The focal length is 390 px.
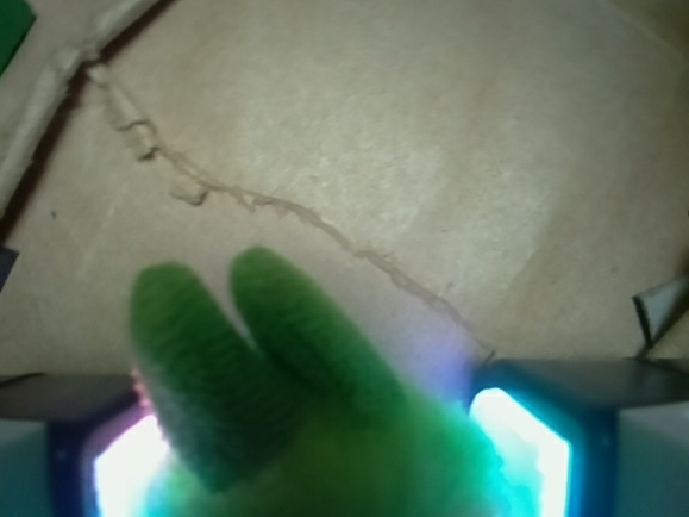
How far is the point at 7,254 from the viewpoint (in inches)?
3.19

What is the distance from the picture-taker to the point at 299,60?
91 mm

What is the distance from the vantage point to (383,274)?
8.0cm

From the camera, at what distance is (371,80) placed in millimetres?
91

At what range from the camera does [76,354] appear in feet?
0.248

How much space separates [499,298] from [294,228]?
4.6cm

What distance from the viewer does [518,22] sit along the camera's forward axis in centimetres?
9.3

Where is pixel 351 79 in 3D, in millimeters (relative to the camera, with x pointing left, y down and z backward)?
(-2, -42, -91)

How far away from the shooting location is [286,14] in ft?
0.301

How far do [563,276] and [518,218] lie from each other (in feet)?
0.054

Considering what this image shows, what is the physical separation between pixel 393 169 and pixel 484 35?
4.1cm

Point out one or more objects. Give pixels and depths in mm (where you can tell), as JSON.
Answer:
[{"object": "green animal", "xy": [300, 419]}, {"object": "brown paper", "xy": [431, 147], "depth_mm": 91}]

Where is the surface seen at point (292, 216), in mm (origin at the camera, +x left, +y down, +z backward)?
(11, -9, -81)

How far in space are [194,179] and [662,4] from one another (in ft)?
0.410

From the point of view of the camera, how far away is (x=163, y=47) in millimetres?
90
